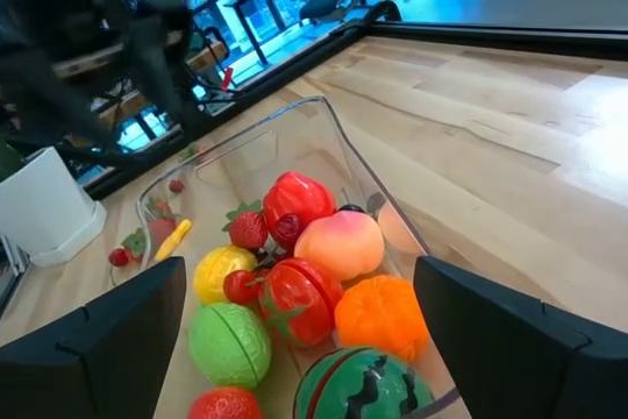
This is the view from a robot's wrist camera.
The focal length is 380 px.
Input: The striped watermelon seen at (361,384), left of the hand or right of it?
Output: That's right.
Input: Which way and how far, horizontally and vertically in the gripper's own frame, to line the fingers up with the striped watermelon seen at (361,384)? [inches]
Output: Move 0.9 in to the right and 2.5 in down.
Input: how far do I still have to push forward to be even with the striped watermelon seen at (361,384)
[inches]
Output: Still 0.8 in.
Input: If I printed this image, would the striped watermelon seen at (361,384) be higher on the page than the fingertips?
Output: No.
